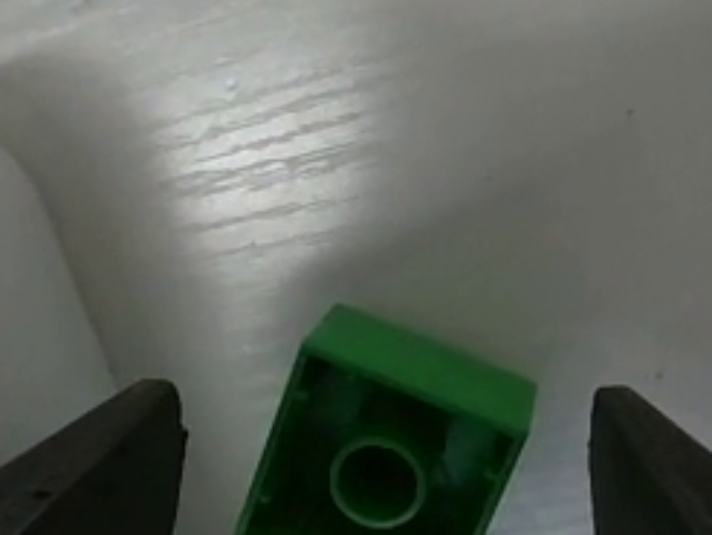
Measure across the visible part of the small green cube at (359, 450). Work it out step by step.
Real span ~ 3.1 cm
Opposite edges: (276, 416), (493, 506)
Apparent span = sqrt((493 - 276)**2 + (506 - 416)**2) = 235 px
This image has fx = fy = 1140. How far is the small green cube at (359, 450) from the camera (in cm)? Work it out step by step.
Depth = focal length * real span / apparent span = 1140 * 3.1 / 235 = 15.0 cm
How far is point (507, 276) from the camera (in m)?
0.163
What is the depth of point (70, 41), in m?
0.166
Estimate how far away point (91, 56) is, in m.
0.166
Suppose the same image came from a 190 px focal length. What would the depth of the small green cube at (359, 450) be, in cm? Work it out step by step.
Depth = focal length * real span / apparent span = 190 * 3.1 / 235 = 2.5 cm
